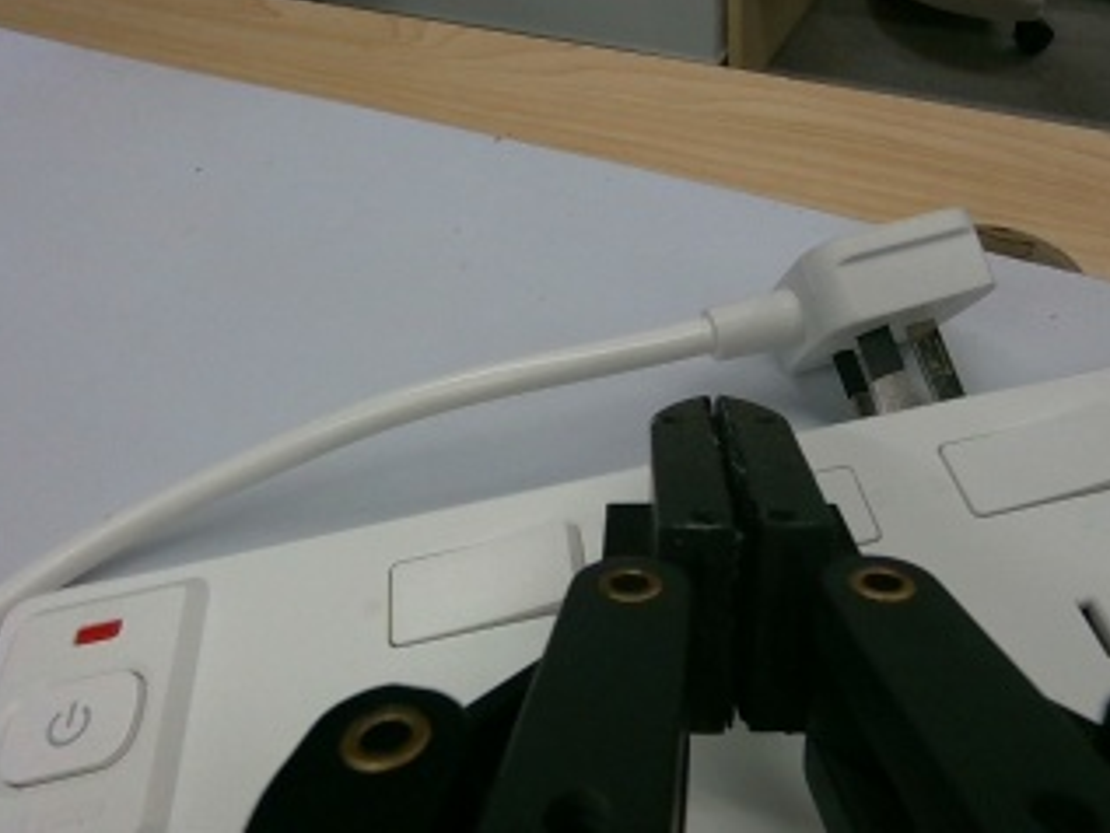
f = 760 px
What's the power button near 71,726's width, in centimeters?
1.8 centimetres
